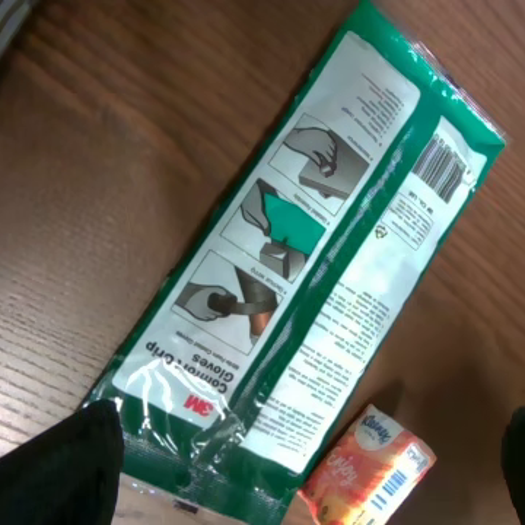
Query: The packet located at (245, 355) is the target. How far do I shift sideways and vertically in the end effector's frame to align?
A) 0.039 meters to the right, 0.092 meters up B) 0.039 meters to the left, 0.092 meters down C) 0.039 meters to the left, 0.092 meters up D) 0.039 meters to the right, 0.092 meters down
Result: B
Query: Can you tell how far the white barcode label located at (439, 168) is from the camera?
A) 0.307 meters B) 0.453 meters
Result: A
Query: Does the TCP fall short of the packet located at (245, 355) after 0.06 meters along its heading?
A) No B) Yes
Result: B
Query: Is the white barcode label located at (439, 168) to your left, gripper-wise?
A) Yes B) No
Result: B
